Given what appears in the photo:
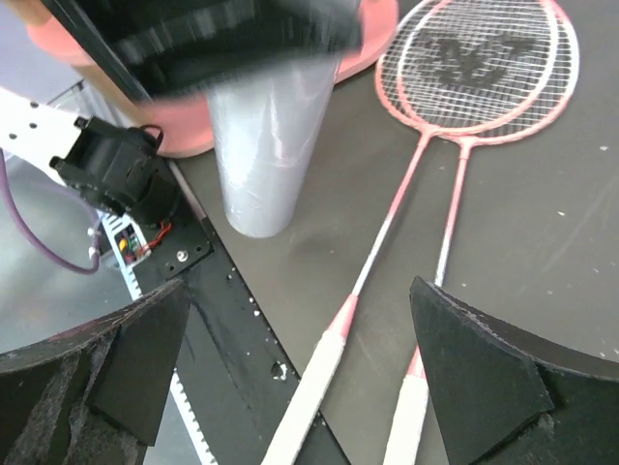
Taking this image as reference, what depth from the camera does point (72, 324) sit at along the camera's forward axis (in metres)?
0.475

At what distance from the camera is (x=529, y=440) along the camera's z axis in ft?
0.238

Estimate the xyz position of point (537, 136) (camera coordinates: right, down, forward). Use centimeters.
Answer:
(25.3, -11.1, 41.7)

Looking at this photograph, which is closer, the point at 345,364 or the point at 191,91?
the point at 191,91

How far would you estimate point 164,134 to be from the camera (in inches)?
20.05

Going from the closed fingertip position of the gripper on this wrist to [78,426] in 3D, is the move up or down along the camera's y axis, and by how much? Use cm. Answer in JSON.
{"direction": "down", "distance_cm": 1.9}

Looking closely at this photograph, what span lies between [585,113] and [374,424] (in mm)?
401

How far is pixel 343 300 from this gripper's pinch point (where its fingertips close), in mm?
264

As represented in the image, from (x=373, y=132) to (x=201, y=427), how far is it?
38.5cm

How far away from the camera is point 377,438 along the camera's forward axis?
13.98 inches

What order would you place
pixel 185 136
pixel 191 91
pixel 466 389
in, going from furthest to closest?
pixel 185 136 → pixel 191 91 → pixel 466 389

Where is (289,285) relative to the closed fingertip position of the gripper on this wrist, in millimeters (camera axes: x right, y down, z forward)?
(-18, 35, 276)

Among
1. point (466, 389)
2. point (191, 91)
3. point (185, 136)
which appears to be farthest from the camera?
point (185, 136)

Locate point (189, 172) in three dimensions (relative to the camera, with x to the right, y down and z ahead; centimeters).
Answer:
(-16.2, -8.4, 50.8)

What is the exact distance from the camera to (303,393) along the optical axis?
0.360 meters

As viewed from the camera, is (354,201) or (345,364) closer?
(345,364)

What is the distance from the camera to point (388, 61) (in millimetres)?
488

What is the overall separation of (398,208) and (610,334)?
0.748 feet

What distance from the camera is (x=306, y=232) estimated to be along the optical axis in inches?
17.38

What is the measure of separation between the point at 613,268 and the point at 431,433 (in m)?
0.233

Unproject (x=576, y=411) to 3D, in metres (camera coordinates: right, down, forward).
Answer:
(0.043, 0.028, 0.060)

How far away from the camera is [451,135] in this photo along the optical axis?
43.1 centimetres

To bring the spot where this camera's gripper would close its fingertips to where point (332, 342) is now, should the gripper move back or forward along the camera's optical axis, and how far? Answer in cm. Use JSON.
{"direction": "forward", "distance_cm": 21.8}

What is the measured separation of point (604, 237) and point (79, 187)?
51.8 cm

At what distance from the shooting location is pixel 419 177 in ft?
1.419

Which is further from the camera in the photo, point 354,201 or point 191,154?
point 191,154

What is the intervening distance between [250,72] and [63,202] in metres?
0.540
